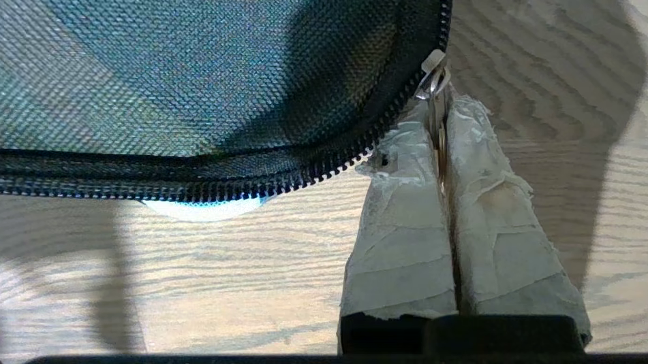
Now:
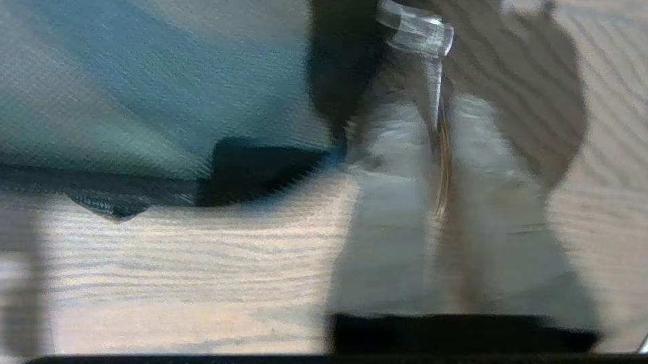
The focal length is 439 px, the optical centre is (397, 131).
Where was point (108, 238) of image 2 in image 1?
[180, 231]
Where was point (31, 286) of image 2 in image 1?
[116, 282]
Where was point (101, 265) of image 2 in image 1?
[177, 258]
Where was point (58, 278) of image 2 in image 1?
[140, 273]
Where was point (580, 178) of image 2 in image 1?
out of view
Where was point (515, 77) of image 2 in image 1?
[579, 27]
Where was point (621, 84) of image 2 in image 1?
out of view
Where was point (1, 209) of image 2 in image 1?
[82, 208]
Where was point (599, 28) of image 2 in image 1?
out of view
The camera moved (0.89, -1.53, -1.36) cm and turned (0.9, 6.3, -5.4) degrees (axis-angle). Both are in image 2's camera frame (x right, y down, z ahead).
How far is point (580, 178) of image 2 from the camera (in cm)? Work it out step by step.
In image 1: out of view, so can't triangulate
Estimated depth ≈ 35.8 cm
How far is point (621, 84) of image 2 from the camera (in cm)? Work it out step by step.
In image 1: out of view, so can't triangulate
Estimated depth ≈ 32.7 cm
